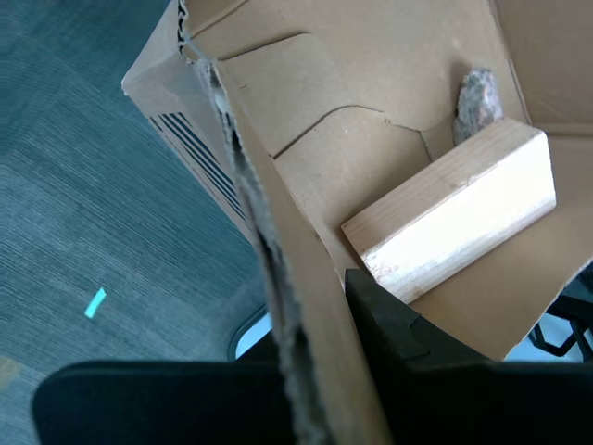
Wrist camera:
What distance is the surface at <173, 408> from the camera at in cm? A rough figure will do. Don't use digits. Three centimetres.
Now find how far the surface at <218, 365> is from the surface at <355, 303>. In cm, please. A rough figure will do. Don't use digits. Five centimetres.
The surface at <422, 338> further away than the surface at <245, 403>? Yes.
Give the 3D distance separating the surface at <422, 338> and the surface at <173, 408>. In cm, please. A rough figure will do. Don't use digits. Four centimetres.
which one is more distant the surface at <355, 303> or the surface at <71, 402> The surface at <355, 303>.
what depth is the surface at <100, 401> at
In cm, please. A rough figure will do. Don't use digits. Three centimetres.
